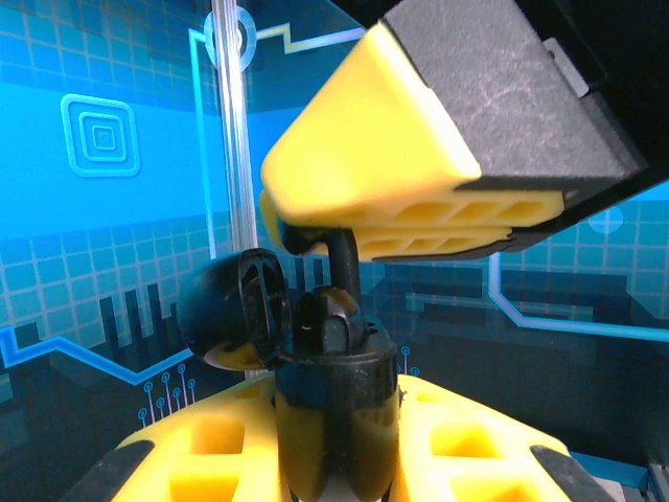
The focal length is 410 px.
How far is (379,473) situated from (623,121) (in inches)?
3.37

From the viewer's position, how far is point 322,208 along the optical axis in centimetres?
7.7

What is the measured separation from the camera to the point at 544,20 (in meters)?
0.096

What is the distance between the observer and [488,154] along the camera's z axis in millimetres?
69

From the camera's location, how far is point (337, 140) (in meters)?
0.075

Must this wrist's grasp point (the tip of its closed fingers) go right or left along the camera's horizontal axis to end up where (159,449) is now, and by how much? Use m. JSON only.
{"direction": "left", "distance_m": 0.028}

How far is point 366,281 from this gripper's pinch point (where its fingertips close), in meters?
0.691

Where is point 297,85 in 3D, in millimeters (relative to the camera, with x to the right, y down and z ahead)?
(-70, -312, 768)

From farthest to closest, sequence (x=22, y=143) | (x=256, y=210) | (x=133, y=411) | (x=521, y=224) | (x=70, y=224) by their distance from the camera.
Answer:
1. (x=256, y=210)
2. (x=133, y=411)
3. (x=70, y=224)
4. (x=22, y=143)
5. (x=521, y=224)

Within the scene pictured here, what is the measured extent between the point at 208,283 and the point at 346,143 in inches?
1.55

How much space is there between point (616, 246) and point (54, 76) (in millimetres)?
823

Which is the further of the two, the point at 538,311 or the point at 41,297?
the point at 538,311

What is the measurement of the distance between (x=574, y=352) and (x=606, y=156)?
678mm

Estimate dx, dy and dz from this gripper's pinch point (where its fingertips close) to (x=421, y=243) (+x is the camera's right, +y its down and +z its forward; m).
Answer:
(0.022, -0.036, 0.014)

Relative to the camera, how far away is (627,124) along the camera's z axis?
0.281 feet

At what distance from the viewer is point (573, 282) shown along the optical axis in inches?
24.56

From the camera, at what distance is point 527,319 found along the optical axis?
663mm

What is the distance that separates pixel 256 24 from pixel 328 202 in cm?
84.0

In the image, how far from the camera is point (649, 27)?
3.31 inches

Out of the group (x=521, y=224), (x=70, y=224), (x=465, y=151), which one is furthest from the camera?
(x=70, y=224)

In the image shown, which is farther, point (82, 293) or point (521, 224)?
point (82, 293)

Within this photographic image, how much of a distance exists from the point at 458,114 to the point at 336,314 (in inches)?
1.56

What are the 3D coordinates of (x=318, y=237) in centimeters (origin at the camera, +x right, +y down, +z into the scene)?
(-0.3, -0.3, 8.6)

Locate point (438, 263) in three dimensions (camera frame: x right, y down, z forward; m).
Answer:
(0.182, 0.022, 0.710)

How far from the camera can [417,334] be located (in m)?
0.754

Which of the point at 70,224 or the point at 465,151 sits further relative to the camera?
the point at 70,224

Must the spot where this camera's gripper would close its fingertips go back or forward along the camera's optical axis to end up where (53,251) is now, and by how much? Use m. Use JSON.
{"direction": "forward", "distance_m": 0.454}
